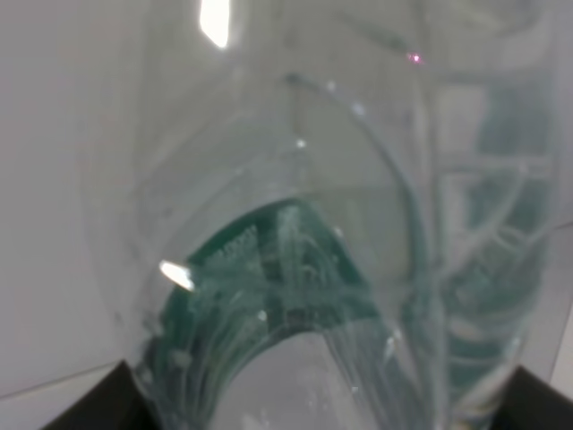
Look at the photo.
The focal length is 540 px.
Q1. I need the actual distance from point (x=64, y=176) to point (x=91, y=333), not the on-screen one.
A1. Approximately 69 millimetres.

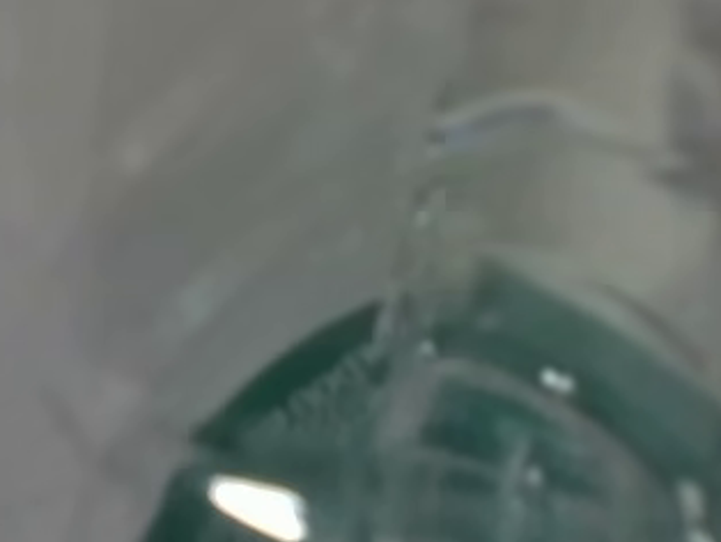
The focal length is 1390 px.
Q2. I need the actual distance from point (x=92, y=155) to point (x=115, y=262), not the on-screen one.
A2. Approximately 19 millimetres.

